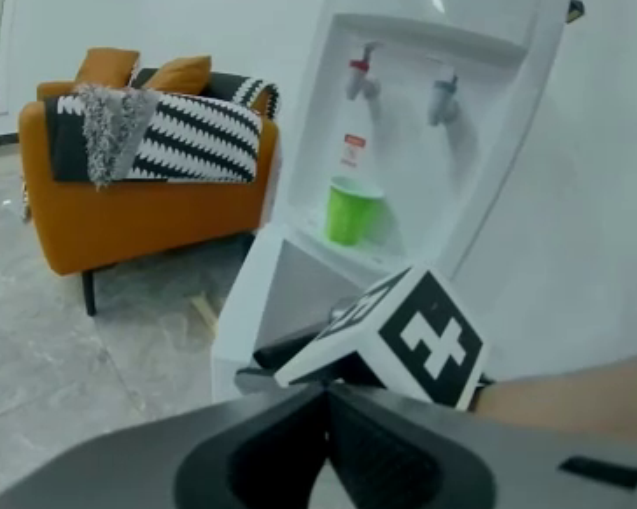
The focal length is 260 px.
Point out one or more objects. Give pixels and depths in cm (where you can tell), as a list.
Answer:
- white water dispenser [436,34]
- orange sofa [139,191]: 54.6 cm
- green cup [352,214]: 31.9 cm

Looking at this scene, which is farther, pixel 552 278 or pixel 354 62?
pixel 552 278

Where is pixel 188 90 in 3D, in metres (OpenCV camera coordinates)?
(-0.386, -0.483, 0.665)

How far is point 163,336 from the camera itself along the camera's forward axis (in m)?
0.646

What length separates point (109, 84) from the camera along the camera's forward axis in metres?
1.244

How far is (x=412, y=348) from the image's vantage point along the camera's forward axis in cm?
10.3

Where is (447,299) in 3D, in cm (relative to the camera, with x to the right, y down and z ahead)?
(6.6, 2.3, 12.5)

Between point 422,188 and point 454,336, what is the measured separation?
24.8 cm

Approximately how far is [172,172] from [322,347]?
610 mm

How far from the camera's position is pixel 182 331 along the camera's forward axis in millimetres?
681

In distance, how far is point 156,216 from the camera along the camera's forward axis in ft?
2.039

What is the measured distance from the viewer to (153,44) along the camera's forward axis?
1243mm

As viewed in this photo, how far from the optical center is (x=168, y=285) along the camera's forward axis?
2.630 feet

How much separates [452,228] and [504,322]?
16.03 inches

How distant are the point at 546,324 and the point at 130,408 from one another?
3.096ft

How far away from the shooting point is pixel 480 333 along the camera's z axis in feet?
0.410

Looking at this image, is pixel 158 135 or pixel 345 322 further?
pixel 158 135

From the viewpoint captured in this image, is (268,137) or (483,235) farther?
(268,137)
